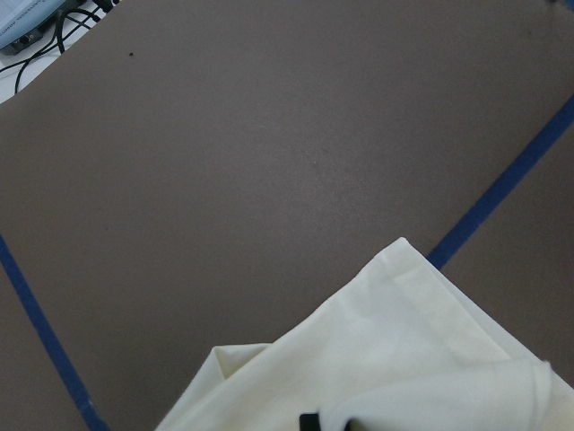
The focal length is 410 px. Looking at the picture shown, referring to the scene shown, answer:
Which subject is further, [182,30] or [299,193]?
[182,30]

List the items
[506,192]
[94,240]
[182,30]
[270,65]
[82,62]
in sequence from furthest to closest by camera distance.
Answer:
[82,62] → [182,30] → [270,65] → [94,240] → [506,192]

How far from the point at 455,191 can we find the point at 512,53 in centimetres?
10.7

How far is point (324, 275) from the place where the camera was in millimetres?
241

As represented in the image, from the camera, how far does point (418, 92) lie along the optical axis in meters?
0.28

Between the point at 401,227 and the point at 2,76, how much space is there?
0.67 metres

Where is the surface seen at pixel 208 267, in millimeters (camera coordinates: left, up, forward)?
(51, -34, 265)

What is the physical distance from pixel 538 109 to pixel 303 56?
16.7cm

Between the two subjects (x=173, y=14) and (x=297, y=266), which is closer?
(x=297, y=266)

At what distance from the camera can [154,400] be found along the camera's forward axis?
9.38 inches

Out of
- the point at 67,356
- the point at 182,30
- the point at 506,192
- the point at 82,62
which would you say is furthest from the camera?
the point at 82,62

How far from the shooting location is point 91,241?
11.93 inches

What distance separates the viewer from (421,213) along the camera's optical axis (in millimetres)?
240

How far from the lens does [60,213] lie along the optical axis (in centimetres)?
32.4

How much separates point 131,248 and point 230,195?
0.08 metres

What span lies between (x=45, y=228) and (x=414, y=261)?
0.28m

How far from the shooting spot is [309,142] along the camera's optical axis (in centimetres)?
28.4

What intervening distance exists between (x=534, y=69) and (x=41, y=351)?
366mm

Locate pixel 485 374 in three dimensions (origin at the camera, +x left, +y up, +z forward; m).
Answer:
(-0.086, -0.070, 0.181)

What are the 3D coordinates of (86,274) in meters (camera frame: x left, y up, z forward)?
(0.142, -0.042, 0.292)

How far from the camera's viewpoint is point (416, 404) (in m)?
0.18

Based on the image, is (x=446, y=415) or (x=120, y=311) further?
(x=120, y=311)

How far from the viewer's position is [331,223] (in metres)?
0.25
